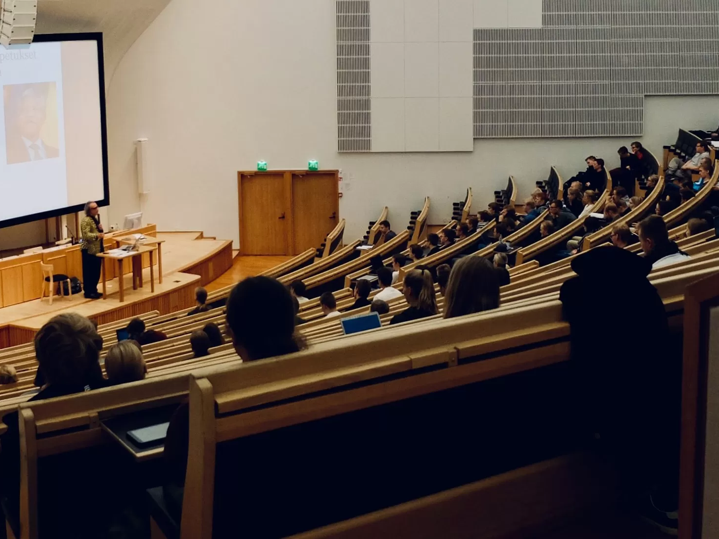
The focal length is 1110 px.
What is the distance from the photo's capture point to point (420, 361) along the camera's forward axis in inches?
97.0

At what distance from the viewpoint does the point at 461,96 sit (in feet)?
51.3

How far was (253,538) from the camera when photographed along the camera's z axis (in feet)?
7.83

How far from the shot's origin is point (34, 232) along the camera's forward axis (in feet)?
47.3

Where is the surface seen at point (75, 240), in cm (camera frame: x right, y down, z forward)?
(-337, -34, 1326)

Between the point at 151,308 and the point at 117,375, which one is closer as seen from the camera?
the point at 117,375

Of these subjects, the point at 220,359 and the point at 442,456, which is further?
the point at 220,359

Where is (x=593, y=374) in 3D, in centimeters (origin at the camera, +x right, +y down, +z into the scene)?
(57, 26, 270)

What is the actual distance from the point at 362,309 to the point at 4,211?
282 inches

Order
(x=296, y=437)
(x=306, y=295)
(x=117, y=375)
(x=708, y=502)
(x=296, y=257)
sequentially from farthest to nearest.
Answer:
1. (x=296, y=257)
2. (x=306, y=295)
3. (x=117, y=375)
4. (x=296, y=437)
5. (x=708, y=502)

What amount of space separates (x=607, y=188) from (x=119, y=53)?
6.67 metres

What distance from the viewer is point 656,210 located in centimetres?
968

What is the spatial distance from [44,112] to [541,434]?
11.6 meters

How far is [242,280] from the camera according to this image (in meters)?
2.50

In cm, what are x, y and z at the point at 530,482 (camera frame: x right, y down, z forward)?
(41, 52, 268)

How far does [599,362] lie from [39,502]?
1607 millimetres

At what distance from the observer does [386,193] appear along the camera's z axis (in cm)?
1592

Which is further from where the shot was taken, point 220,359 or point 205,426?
point 220,359

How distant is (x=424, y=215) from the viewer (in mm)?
15038

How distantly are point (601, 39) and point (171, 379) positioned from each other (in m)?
13.7

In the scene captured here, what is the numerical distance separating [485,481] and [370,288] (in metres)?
6.26

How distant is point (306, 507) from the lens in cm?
243

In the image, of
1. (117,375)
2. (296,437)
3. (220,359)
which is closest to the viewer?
(296,437)
